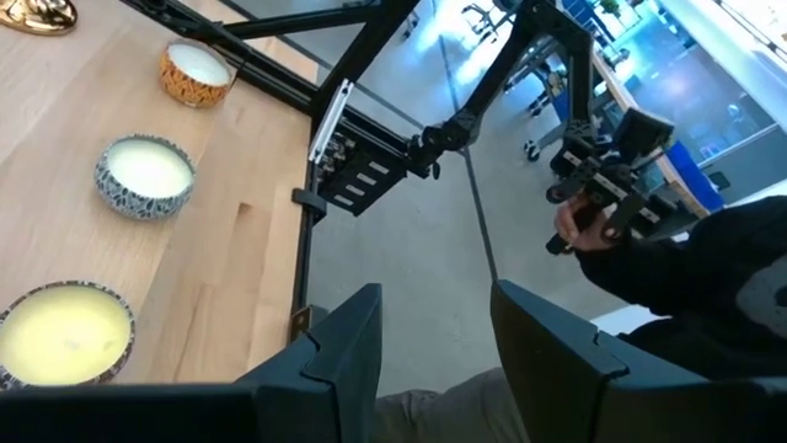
How much do the fingers need to go left or right to get in line with the round white candle at <149, 167>, in mm?
Answer: It's 194 millimeters to the left.
I'm teleoperating. How do I nudge the gripper in its own frame to get to the patterned candle jar at <194, 71>, in mm?
Answer: 199 millimeters to the left, 64 millimeters up and 297 millimeters forward in the hand's frame.
